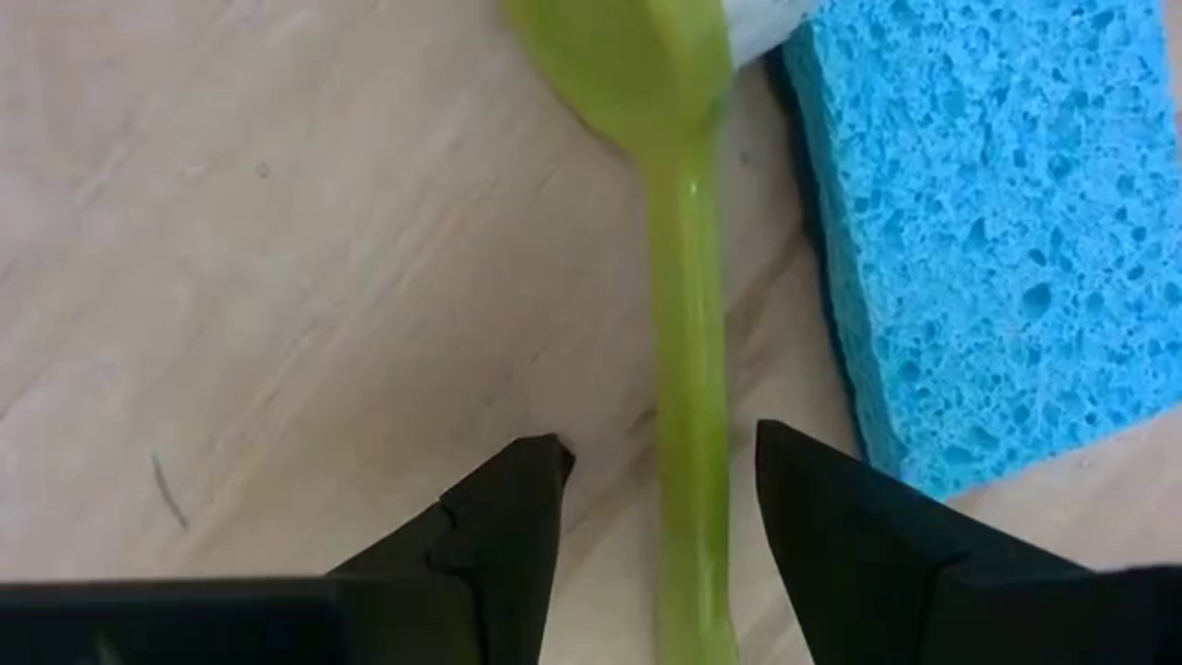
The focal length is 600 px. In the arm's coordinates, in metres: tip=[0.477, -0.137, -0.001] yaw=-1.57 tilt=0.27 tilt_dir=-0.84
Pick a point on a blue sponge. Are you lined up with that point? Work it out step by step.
Blue sponge: pixel (987, 104)
Where the gripper would land: (650, 442)
Error right in the image ≈ 0.050 m
Error up in the image ≈ 0.058 m
Image right, in the arm's axes = (cos(yaw), sin(yaw)) = (cos(-1.57), sin(-1.57)) = (0.001, -1.000)
Image up, in the arm's axes = (-sin(yaw), cos(yaw)) = (1.000, 0.001)
Move = error right * image right + error up * image up = 0.050 * (0.001, -1.000) + 0.058 * (1.000, 0.001) = (0.058, -0.050) m
New position = tip + move = (0.477, -0.137) + (0.058, -0.050) = (0.535, -0.187) m
Distance to move = sqrt(0.058^2 + (-0.050)^2) = 0.077 m
Lined up (within 0.02 m)? 0.077 >= 0.02, so no
